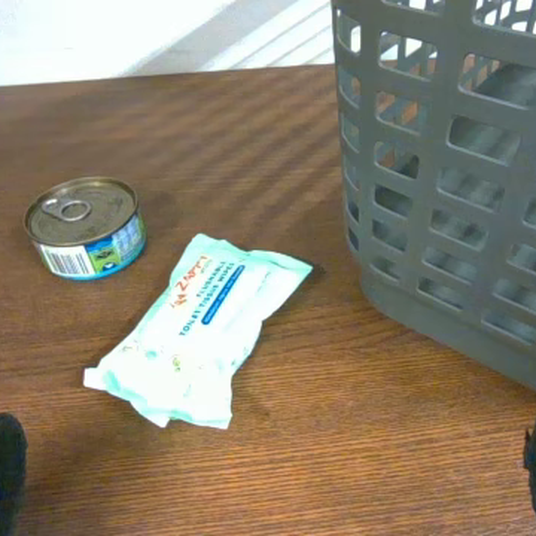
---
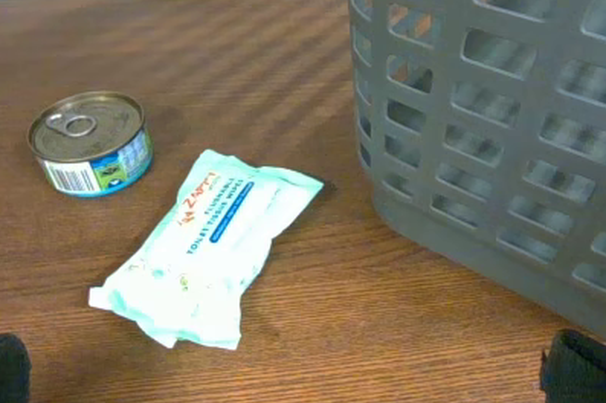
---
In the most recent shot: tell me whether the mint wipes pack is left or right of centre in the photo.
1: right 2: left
2
